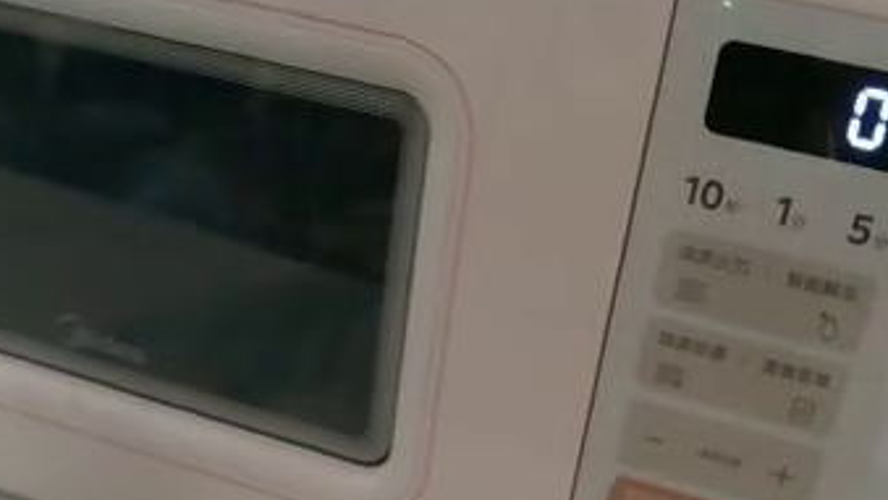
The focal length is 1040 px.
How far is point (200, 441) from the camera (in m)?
0.363
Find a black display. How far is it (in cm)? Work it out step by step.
Location: (797, 103)
Opposite edges: (805, 152), (826, 58)
Size in pixels = sqrt((826 - 805)^2 + (152 - 58)^2) = 96 px
True size: about 2.3 cm
Depth = focal length * true size / size in pixels = 1040 * 2.3 / 96 = 24.9 cm
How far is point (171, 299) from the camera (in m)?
0.349
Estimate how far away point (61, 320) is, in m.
0.366
